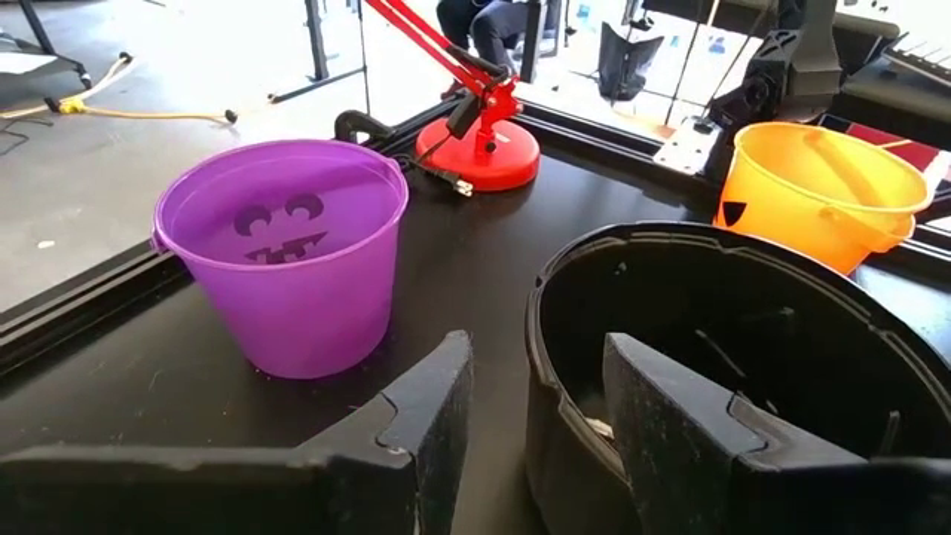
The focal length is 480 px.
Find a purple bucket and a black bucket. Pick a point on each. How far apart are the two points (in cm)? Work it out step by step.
Purple bucket: pixel (278, 216), depth ≈ 36.9 cm
Black bucket: pixel (724, 299), depth ≈ 27.7 cm
Offset across the image ≈ 30.2 cm
Depth offset = 36.9 - 27.7 = 9.2 cm
Total distance = √(offset across the image² + depth offset²) = √(30.2² + 9.2²) = 31.6 cm
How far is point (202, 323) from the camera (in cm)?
36.3
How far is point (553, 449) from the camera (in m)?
0.190
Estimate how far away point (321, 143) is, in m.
0.348
